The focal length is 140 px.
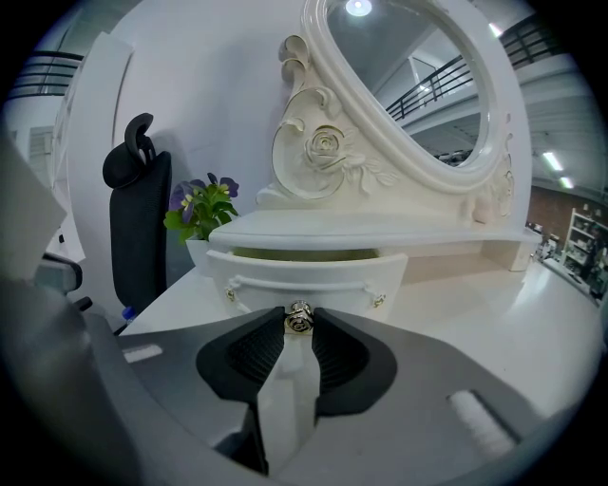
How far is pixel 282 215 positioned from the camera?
187mm

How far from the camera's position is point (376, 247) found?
112 mm

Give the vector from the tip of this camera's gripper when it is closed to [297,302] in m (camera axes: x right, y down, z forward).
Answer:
(0.002, -0.002, 0.005)

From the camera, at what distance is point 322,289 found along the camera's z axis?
11.0 cm

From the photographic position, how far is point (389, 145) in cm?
17.9

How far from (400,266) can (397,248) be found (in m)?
0.016

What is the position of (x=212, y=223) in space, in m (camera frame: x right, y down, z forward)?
(-0.126, -0.023, 0.178)

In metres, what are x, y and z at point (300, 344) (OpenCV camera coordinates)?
(-0.003, 0.104, 0.125)

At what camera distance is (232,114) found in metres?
0.248

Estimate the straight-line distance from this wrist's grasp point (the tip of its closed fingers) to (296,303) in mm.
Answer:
5

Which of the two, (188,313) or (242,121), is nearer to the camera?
(188,313)

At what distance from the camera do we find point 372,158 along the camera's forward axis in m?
0.198

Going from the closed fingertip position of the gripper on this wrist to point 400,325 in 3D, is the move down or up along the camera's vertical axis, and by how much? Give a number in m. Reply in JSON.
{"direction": "down", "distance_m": 0.039}

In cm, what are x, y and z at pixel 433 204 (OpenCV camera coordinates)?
(24.1, -6.7, 20.9)

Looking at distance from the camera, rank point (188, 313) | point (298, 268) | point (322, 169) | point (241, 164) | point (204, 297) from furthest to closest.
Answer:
1. point (241, 164)
2. point (322, 169)
3. point (204, 297)
4. point (188, 313)
5. point (298, 268)

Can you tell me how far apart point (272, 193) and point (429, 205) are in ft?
0.936

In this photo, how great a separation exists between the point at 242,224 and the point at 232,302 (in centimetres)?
8.2

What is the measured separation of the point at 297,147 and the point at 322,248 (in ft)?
0.574

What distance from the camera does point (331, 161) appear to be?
0.190 meters

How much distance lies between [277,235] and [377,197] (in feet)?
0.618

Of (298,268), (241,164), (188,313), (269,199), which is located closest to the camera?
(298,268)

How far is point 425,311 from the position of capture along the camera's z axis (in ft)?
0.440

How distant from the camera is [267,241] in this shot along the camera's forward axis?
0.115 metres

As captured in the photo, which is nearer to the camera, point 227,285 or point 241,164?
point 227,285

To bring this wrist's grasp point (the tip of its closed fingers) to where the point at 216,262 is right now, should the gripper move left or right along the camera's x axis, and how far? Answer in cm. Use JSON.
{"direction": "left", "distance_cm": 7.3}

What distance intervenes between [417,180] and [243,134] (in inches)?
14.34

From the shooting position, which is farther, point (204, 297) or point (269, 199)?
point (269, 199)
